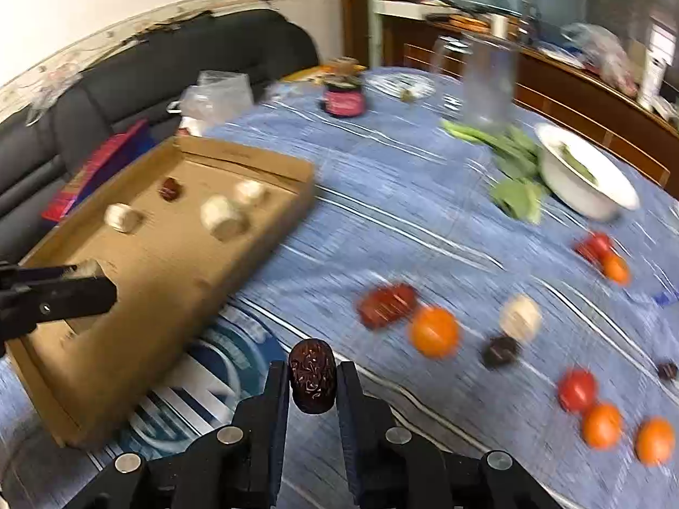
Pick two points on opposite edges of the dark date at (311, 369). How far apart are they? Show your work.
Physical size: about 2.7 cm
Edges: (309, 339), (316, 413)
Apparent size = sqrt((316 - 309)^2 + (413 - 339)^2) = 74 px
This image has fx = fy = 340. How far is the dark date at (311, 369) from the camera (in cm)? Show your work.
Depth = focal length * physical size / apparent size = 340 * 2.7 / 74 = 12.4 cm
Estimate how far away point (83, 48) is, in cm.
80.1
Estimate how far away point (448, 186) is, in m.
0.320
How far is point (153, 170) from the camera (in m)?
0.358
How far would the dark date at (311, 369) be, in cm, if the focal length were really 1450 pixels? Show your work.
Depth = focal length * physical size / apparent size = 1450 * 2.7 / 74 = 52.9 cm
